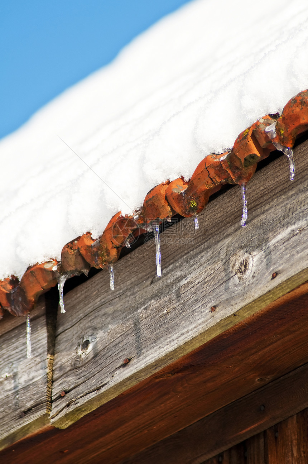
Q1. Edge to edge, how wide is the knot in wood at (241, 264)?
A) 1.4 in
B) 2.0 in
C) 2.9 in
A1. A

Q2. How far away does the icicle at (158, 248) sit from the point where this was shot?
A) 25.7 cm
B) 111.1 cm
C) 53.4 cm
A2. B

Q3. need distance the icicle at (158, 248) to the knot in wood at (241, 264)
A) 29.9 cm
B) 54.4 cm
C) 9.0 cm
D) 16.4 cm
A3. D

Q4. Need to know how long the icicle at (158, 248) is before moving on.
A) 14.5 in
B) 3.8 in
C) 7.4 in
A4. B

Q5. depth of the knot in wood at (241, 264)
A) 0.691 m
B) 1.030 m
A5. B

